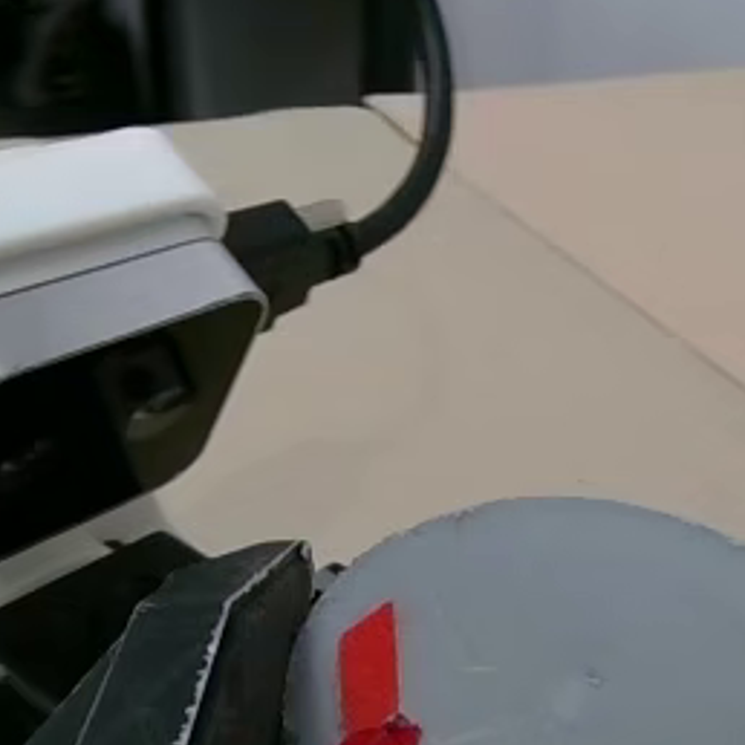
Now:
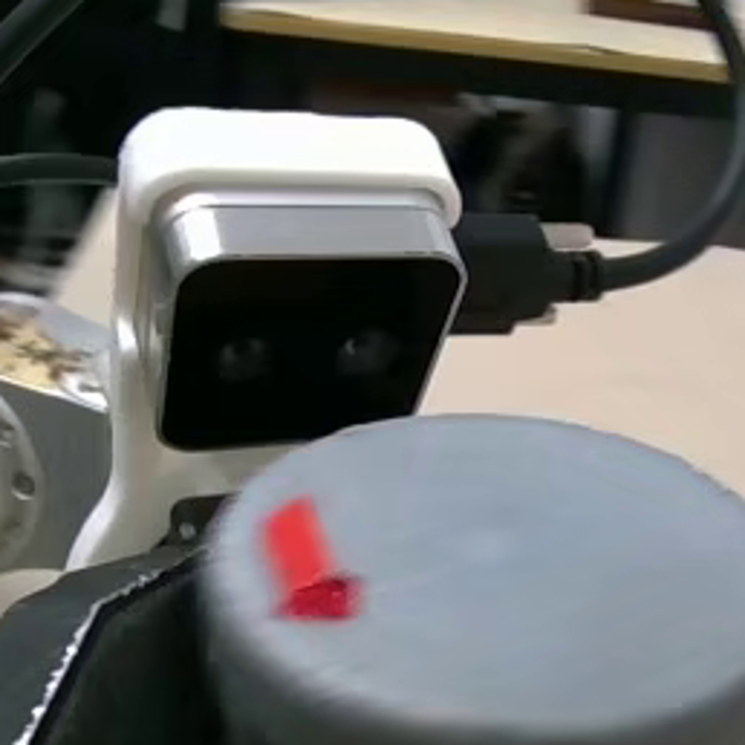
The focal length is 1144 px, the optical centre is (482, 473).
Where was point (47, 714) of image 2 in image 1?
on the gripper
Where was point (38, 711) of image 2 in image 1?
on the gripper
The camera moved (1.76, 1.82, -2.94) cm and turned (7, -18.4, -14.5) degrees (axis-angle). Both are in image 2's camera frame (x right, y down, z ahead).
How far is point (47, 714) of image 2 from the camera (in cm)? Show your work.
In image 1: it moves with the camera, so can't triangulate
Depth ≈ 6.7 cm
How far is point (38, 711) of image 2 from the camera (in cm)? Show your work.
In image 1: it moves with the camera, so can't triangulate
Depth ≈ 6.7 cm
